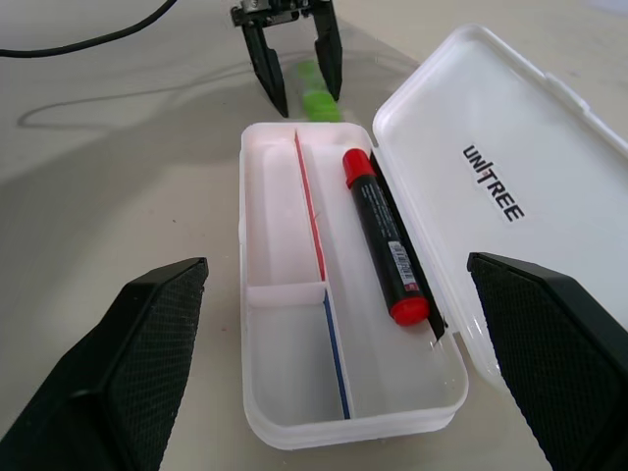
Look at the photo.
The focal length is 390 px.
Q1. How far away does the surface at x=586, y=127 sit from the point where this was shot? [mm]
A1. 168 mm.

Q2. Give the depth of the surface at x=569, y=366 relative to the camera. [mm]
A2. 64 mm.

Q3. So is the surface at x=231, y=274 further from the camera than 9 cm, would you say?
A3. Yep.

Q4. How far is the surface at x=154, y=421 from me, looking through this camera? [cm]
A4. 6.8 cm.

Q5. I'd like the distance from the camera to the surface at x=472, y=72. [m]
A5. 0.228 m.

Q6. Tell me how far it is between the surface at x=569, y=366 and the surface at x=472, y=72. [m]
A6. 0.210 m.

